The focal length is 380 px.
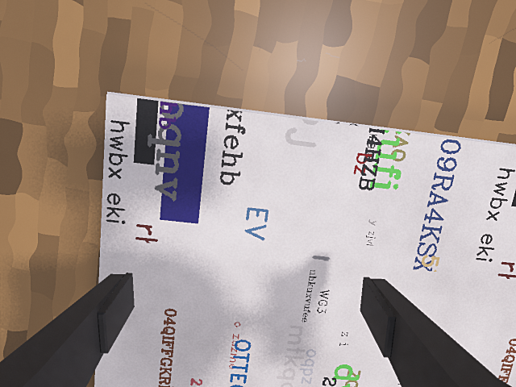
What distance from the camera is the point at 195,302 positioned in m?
0.17

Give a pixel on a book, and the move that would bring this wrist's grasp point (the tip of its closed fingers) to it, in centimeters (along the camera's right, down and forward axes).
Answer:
(296, 245), offset (2.0, -1.0, 4.0)

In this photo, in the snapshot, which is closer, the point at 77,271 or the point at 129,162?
the point at 129,162

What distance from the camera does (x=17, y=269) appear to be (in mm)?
179

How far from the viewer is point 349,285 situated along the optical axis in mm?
173

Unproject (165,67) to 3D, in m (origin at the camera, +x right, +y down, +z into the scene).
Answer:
(-0.039, -0.053, 0.163)

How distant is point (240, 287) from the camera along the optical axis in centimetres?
17.1

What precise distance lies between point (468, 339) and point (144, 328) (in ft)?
0.50

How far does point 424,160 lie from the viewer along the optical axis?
0.16 metres

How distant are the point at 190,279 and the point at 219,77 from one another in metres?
0.09

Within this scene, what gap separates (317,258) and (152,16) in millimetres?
124

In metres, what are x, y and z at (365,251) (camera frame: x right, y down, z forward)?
(0.047, 0.026, 0.170)

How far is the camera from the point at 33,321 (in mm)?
185

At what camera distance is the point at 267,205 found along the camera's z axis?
0.535ft

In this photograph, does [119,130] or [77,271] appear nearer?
[119,130]

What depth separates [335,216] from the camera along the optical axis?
0.543 ft

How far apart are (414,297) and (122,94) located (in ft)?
0.51
